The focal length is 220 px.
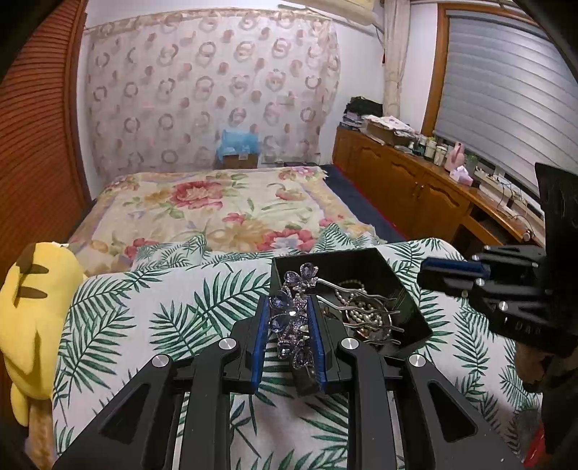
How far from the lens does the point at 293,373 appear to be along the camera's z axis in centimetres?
17.8

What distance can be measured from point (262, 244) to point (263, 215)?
0.201 m

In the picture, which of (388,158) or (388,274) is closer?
(388,274)

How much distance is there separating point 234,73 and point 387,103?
4.607 ft

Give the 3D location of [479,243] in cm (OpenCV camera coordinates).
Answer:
(125.0, -1.8, 105.6)

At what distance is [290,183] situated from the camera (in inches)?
47.12

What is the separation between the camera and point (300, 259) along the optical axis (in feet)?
0.754

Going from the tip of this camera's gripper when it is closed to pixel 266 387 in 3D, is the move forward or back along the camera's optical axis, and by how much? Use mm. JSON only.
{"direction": "forward", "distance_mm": 41}

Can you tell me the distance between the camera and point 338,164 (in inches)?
84.31

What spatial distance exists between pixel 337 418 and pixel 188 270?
239 mm

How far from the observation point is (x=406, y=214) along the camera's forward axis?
4.705ft

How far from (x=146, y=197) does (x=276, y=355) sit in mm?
1048

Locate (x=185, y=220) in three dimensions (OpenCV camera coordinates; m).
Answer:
(-0.416, -0.103, 0.821)

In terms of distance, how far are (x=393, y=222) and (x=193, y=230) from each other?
1.409 meters

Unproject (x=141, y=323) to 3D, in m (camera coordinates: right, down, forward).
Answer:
(-0.164, 0.086, 0.196)

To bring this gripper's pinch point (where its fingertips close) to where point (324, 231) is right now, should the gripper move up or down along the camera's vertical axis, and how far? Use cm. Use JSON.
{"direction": "up", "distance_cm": 9.2}

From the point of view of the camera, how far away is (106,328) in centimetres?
17.7

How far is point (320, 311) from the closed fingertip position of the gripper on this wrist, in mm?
30

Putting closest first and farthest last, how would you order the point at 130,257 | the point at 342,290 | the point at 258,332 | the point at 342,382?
1. the point at 342,382
2. the point at 258,332
3. the point at 342,290
4. the point at 130,257

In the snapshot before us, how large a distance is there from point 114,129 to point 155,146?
45.8cm

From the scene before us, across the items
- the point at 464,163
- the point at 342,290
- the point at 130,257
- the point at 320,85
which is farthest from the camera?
the point at 320,85

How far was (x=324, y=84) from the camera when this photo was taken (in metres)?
1.654

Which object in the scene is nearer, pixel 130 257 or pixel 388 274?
pixel 388 274

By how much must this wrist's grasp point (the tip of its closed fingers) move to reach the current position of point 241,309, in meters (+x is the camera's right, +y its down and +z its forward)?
(-0.052, 0.035, 0.105)

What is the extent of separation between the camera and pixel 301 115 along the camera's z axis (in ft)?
5.915

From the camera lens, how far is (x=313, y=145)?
6.630 ft

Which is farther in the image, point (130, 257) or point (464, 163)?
point (464, 163)
